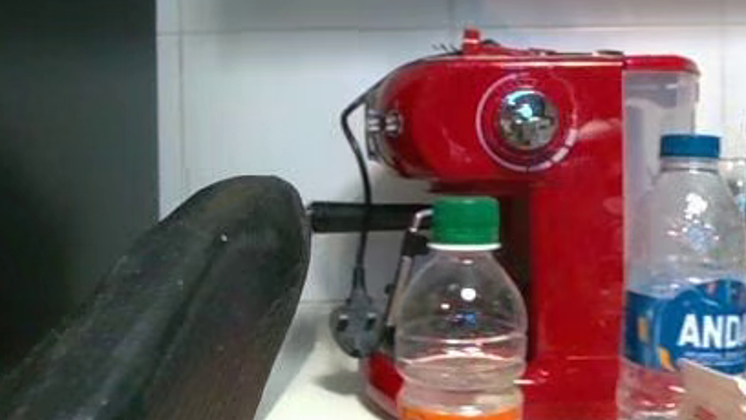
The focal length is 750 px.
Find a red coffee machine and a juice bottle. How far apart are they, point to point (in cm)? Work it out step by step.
Red coffee machine: pixel (525, 128), depth ≈ 54.1 cm
Juice bottle: pixel (461, 322), depth ≈ 31.5 cm
Gap in the image plane ≈ 9.4 cm
Depth gap = 54.1 - 31.5 = 22.6 cm
Distance = √(gap in the image plane² + depth gap²) = √(9.4² + 22.6²) = 24.5 cm
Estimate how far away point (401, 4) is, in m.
0.787
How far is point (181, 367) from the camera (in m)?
0.063
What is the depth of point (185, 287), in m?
0.067
